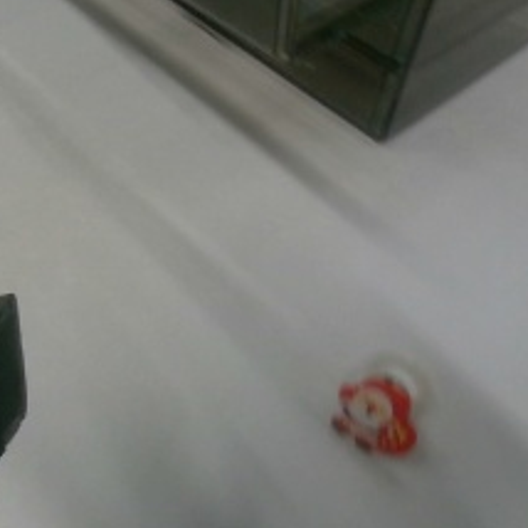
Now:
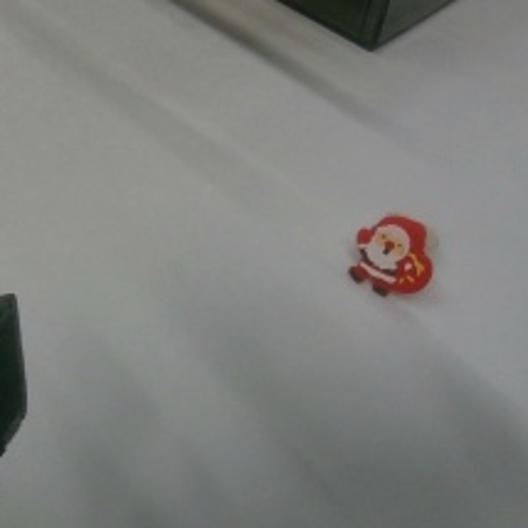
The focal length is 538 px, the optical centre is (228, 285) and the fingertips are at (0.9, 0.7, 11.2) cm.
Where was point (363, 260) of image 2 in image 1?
[346, 416]
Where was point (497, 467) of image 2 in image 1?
out of view
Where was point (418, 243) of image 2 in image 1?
[402, 410]
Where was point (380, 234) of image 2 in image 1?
[363, 395]
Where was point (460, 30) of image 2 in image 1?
[479, 115]
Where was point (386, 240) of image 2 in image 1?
[368, 402]
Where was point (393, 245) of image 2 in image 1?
[375, 408]
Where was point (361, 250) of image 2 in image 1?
[344, 406]
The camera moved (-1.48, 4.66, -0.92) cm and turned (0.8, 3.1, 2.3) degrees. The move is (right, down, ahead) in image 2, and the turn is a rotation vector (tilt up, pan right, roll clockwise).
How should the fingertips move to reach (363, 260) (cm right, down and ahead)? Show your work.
Same point in image 1: (346, 416)
Lens distortion: small
Without the rotation = (346, 416) rotated by (-0.8, -3.1, -2.3) degrees = (321, 418)
Shift in y = 418 − 260 = 158 px
Pixels from centre = 418 − 285 = 133 px
Depth = (focal length × move down − pixels from centre × move ahead) ÷ shift = (538 × 4.66 − 133 × (-0.92)) ÷ 158 = (2507.08 − (-122.36)) ÷ 158 = 2629.44 ÷ 158 = 16.6 cm
Right of the camera = (x − centre x) × depth ÷ focal length = (363 − 228) × 16.6 ÷ 538 = 4.2 cm
Down from the camera = (y − centre y) × depth ÷ focal length = (260 − 285) × 16.6 ÷ 538 = -0.8 cm
Offset = (right, down, depth) − fingertips = (4.2, -0.8, 16.6) − (0.9, 0.7, 11.2) = (3.3, -1.5, 5.4) cm
Between the fingers? no
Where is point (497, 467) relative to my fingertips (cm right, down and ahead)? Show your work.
Same point in image 1: out of view, so can't triangulate
Depth by eye ≈ 14.0 cm
Right of the camera = (x − centre x) × depth ÷ focal length = (497 − 228) × 14.0 ÷ 538 = 7.0 cm
Down from the camera = (y − centre y) × depth ÷ focal length = (467 − 285) × 14.0 ÷ 538 = 4.7 cm
Offset = (right, down, depth) − fingertips = (7.0, 4.7, 14.0) − (0.9, 0.7, 11.2) = (6.1, 4.0, 2.8) cm
Between the fingers? no
